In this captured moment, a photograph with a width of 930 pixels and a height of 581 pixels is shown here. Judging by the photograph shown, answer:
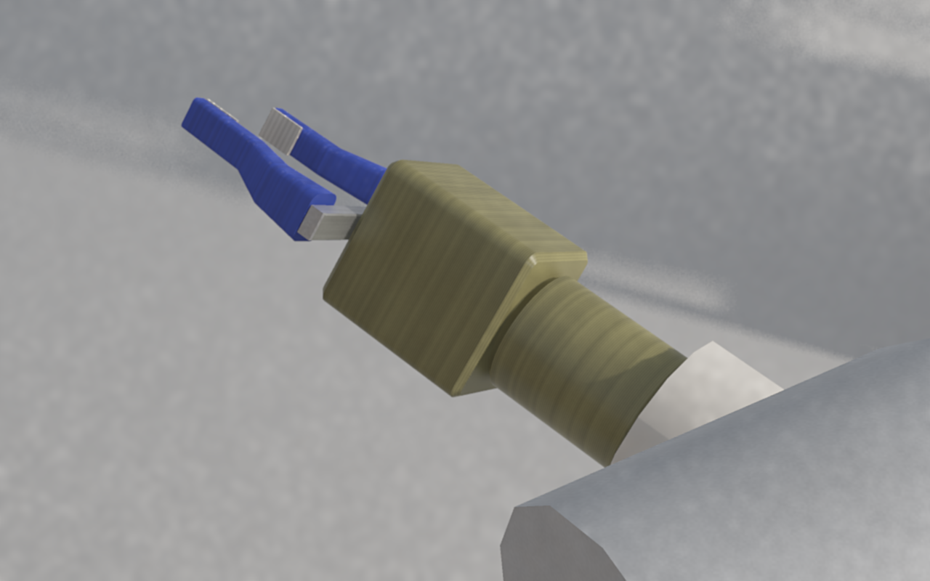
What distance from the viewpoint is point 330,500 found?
82.3 cm

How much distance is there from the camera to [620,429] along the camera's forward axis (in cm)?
46.2

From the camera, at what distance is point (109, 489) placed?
0.83 m

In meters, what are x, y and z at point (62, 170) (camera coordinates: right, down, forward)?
(-0.266, -0.080, 1.009)

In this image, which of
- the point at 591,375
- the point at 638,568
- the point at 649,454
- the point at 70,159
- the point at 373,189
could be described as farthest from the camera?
the point at 70,159

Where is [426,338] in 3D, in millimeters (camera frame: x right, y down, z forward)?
(-12, 15, 487)

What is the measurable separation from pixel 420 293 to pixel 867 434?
0.23 metres

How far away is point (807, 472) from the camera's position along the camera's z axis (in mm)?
265

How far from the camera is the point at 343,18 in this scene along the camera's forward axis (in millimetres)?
1136

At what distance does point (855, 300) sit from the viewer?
0.94 metres

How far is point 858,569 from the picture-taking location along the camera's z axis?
9.99 inches

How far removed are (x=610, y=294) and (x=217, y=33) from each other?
0.38 meters

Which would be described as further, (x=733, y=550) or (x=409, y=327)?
(x=409, y=327)

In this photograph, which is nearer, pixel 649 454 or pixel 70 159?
pixel 649 454

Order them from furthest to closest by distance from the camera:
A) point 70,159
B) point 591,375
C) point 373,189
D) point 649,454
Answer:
point 70,159
point 373,189
point 591,375
point 649,454

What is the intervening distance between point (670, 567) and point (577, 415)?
218 mm

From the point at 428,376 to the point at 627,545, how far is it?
238 millimetres

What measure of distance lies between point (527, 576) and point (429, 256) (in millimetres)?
206

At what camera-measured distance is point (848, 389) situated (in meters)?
0.29

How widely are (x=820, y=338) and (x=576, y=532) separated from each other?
681 mm

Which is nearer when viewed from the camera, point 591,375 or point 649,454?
point 649,454

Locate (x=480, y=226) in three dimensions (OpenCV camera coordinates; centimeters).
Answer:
(0.5, -2.0, 47.8)

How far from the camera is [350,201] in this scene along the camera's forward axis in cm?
99.3
